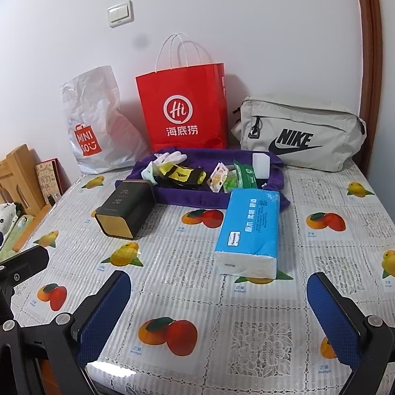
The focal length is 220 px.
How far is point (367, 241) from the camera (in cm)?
34.9
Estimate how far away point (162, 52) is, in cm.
55.1
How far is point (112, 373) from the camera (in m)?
0.210
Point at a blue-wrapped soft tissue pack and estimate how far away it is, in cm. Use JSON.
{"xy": [250, 232], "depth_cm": 31.8}
